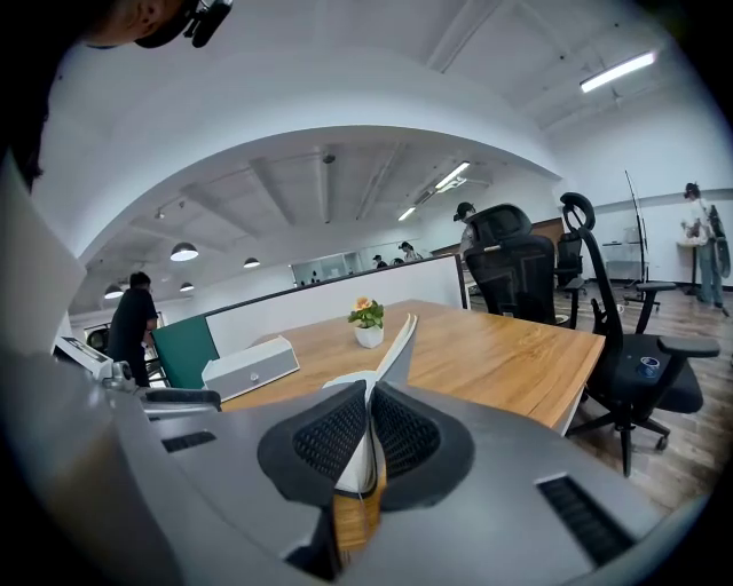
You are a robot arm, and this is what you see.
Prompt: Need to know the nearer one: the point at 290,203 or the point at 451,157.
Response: the point at 451,157

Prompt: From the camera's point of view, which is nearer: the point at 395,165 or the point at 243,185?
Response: the point at 243,185

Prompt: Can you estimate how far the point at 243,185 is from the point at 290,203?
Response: 1.41 metres

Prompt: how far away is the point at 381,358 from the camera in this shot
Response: 0.44 metres

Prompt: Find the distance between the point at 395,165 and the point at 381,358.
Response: 4.54 metres

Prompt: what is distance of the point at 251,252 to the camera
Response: 4.78 metres

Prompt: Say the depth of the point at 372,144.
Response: 2.75 metres

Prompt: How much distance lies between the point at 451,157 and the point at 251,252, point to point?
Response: 6.20 metres

